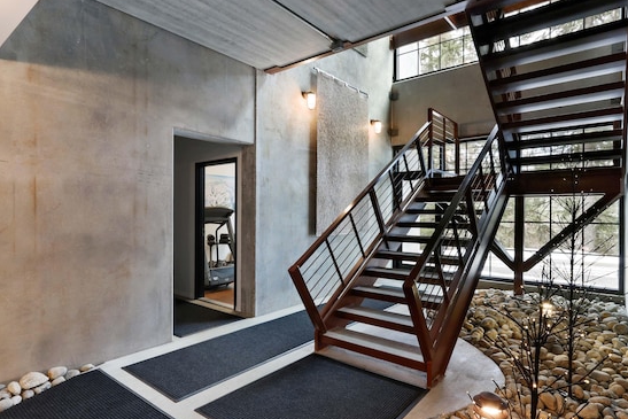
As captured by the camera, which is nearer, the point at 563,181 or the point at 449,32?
the point at 563,181

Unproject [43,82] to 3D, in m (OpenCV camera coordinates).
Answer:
(-2.23, -1.05, 3.08)

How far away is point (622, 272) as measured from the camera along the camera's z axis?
5.11 meters

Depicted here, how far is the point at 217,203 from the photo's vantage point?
23.7 ft

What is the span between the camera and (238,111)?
181 inches

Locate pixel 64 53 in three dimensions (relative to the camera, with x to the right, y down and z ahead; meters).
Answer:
(-2.13, -1.33, 3.20)

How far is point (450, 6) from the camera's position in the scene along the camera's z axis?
322 cm

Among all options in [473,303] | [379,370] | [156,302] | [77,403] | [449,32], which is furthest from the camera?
[449,32]

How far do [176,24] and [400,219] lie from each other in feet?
10.9

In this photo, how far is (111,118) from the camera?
347 centimetres

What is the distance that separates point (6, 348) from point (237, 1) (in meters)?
3.46

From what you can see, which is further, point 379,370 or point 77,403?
point 379,370

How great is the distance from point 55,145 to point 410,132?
5959 millimetres

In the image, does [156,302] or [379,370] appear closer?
[379,370]

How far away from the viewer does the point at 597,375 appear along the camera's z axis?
9.34 ft

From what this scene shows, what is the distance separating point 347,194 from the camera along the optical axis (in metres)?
6.21

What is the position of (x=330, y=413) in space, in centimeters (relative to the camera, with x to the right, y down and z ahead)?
(12, 143, 246)

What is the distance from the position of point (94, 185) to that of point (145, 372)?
1.74m

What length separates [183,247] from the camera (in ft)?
18.8

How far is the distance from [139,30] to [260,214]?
2.39m

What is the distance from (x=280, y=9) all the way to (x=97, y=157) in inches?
86.0

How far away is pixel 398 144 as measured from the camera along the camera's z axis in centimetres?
752

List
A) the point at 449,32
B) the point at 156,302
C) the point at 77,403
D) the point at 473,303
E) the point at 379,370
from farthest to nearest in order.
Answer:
the point at 449,32
the point at 473,303
the point at 156,302
the point at 379,370
the point at 77,403
